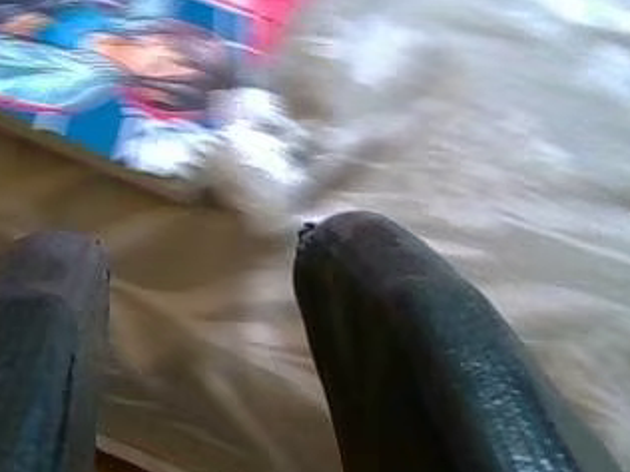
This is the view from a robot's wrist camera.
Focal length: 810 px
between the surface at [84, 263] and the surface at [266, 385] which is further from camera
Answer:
the surface at [266, 385]
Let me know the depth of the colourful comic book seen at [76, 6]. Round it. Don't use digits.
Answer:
thirty-five centimetres
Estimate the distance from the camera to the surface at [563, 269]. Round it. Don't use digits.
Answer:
thirty-four centimetres
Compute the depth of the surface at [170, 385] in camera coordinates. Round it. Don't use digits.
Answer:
thirty-six centimetres
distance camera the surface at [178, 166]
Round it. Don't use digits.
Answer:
thirty-two centimetres
